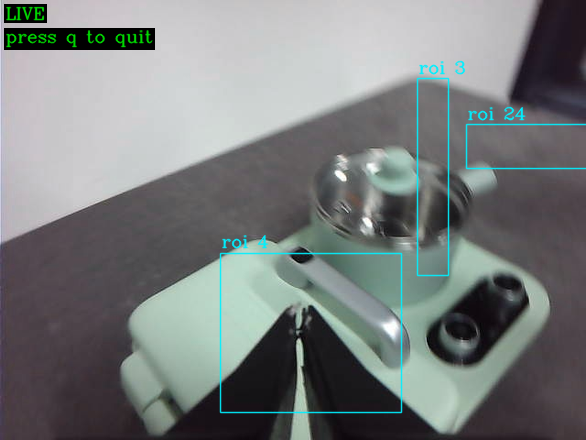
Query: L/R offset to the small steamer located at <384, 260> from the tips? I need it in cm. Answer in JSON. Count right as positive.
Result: {"right_cm": 7.5}
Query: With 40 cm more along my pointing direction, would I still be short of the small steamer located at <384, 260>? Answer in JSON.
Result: {"value": false}
